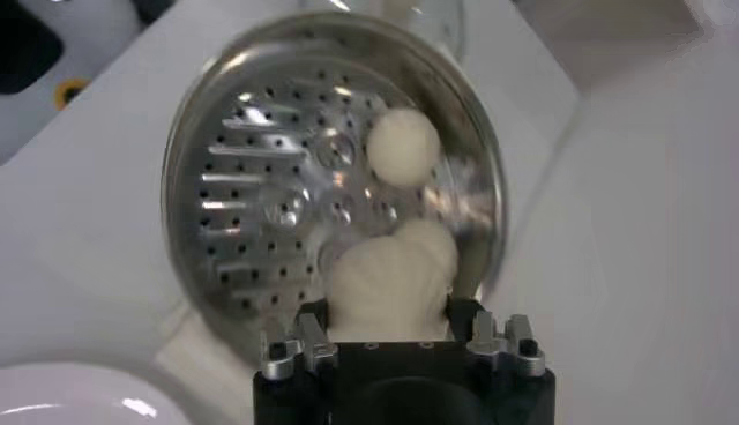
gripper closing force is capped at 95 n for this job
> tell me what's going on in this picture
a black gripper is at a round metal pan with holes in it, with a few whitish bun-like items inside, on a white surface.
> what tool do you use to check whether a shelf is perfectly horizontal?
a spirit level
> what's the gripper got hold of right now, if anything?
it looks like it has a pale, pleated bun-like item between its fingers.
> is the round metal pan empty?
no, it isn't
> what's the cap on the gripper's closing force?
95 n
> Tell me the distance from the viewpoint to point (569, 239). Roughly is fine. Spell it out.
Five hundred eighty-six millimetres
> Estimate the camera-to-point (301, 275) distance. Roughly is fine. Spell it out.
Three hundred forty-seven millimetres
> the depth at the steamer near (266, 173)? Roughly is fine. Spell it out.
Three hundred thirty-five millimetres
